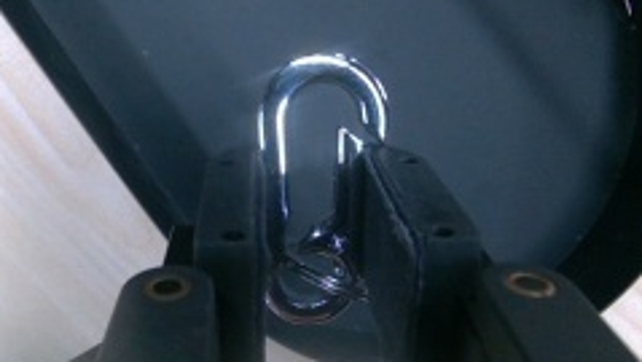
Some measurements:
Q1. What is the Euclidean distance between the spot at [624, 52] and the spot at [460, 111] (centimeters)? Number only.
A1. 5.5

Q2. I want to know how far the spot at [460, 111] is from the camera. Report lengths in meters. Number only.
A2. 0.186

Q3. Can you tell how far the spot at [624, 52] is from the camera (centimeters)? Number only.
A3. 19.1

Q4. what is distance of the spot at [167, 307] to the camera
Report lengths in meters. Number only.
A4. 0.067

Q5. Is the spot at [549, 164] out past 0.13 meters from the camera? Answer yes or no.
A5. yes

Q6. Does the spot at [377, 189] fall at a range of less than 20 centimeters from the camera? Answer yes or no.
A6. yes

